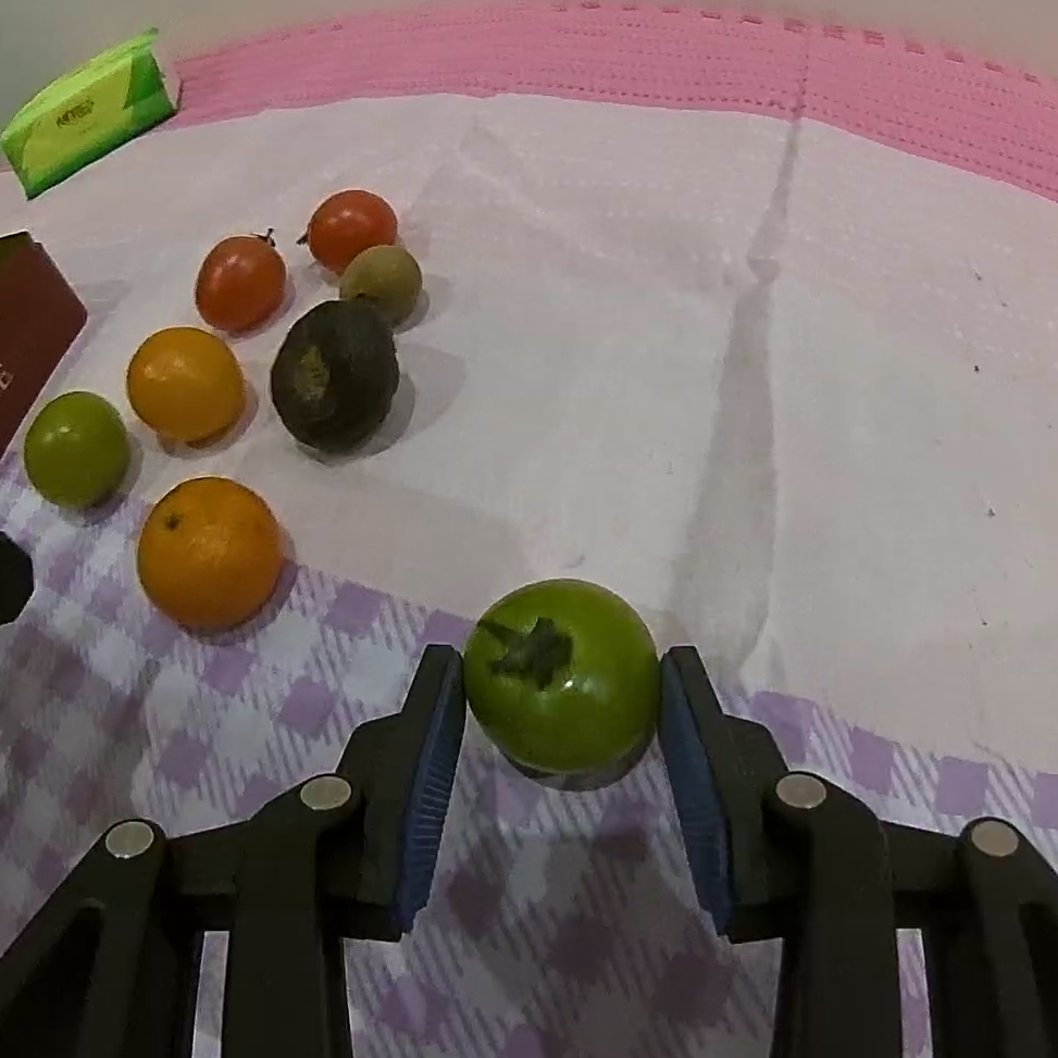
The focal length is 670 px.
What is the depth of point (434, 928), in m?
0.112
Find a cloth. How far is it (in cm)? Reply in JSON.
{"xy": [1034, 497], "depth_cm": 14.6}
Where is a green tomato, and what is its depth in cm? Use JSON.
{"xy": [562, 659], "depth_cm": 10.5}
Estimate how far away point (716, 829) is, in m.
0.073
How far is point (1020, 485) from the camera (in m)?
0.149
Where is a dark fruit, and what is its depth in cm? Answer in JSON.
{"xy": [333, 375], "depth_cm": 16.2}
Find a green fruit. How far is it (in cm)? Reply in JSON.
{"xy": [73, 448], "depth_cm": 16.0}
